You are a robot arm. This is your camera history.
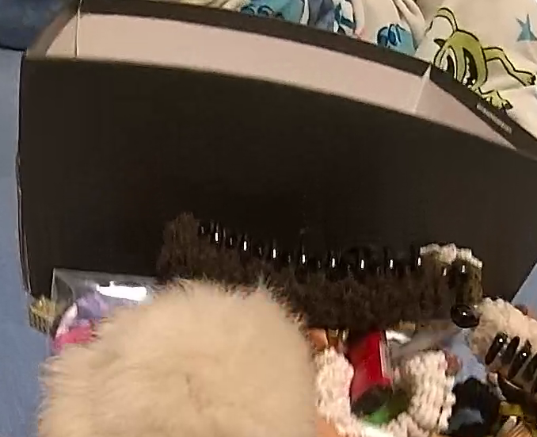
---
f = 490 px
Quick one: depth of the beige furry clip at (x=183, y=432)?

around 7.5 centimetres

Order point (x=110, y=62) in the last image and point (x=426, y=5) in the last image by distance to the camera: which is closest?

point (x=110, y=62) in the last image

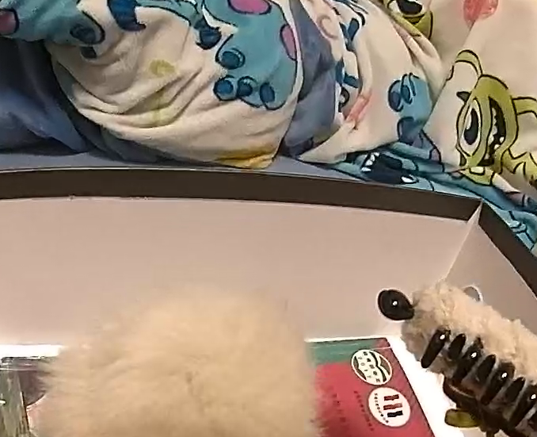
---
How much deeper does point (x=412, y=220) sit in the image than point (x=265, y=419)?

around 20.8 centimetres

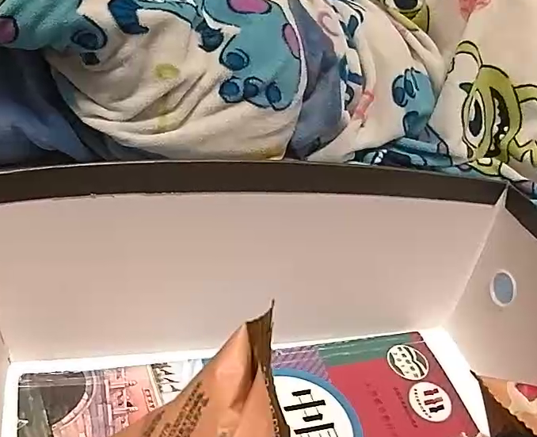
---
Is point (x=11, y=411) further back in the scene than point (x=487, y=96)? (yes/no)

no

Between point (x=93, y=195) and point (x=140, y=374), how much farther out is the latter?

around 3.7 centimetres

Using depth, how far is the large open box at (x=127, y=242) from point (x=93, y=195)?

around 3.0 centimetres

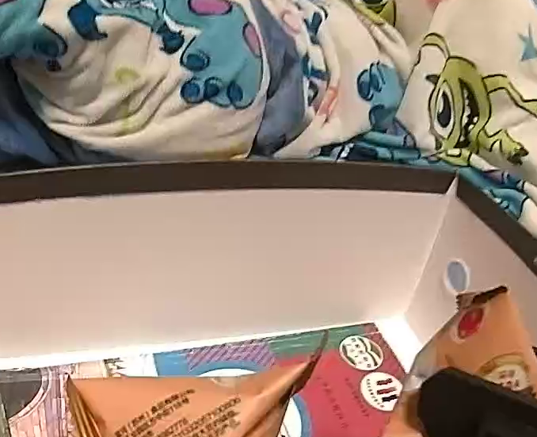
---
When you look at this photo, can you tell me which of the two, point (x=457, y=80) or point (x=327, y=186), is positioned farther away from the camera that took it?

point (x=457, y=80)

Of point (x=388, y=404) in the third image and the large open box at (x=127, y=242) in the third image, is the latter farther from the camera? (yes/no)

no

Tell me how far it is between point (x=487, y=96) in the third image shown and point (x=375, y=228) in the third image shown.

around 44.5 centimetres

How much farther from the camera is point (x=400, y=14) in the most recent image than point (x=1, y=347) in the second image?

36.6 centimetres

